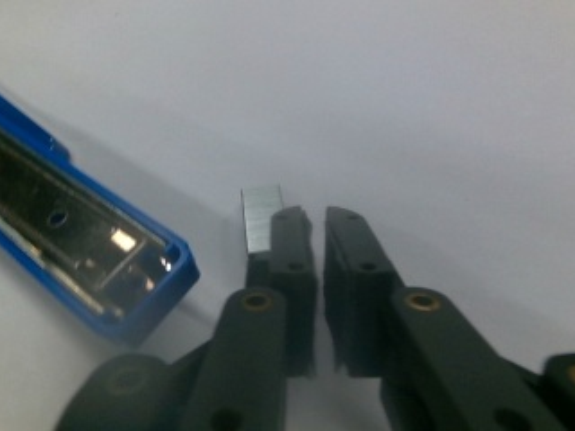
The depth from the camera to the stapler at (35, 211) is 8.9 cm.
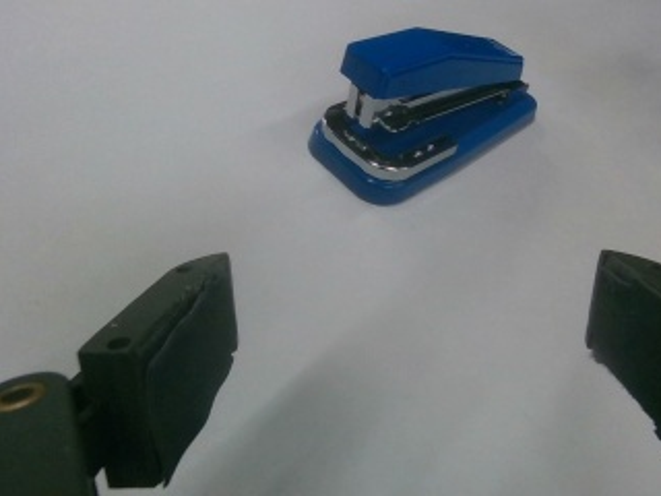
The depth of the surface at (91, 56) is 24.6 cm.
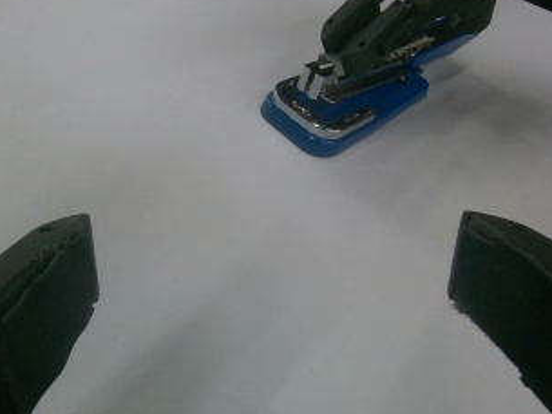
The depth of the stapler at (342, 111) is 24.0 cm.
